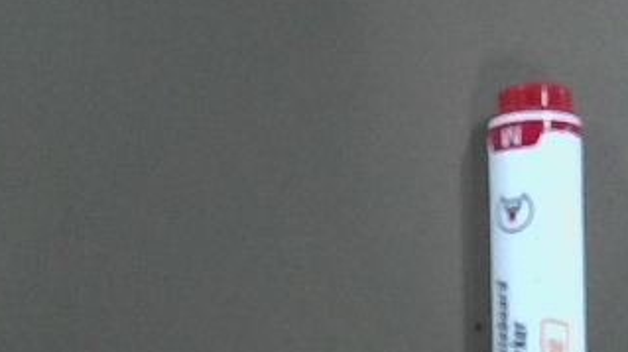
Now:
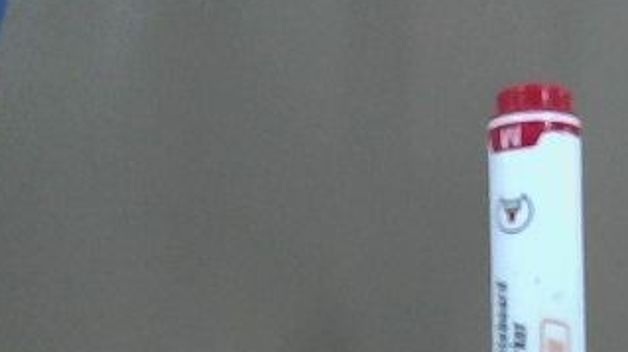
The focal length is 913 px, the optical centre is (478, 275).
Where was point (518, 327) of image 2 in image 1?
moved
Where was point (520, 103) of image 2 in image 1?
moved
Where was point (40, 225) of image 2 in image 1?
out of view
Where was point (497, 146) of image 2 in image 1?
moved
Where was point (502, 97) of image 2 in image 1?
moved
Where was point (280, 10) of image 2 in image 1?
out of view
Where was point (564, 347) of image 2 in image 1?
moved
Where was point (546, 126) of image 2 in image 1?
moved
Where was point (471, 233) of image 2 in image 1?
out of view
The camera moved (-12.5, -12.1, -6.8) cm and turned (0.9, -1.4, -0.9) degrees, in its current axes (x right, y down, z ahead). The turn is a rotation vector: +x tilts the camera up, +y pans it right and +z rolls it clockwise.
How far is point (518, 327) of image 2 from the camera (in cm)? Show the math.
In image 1: it moved, so can't triangulate
Depth ≈ 13.3 cm
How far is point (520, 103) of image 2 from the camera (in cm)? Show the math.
In image 1: it moved, so can't triangulate
Depth ≈ 13.4 cm
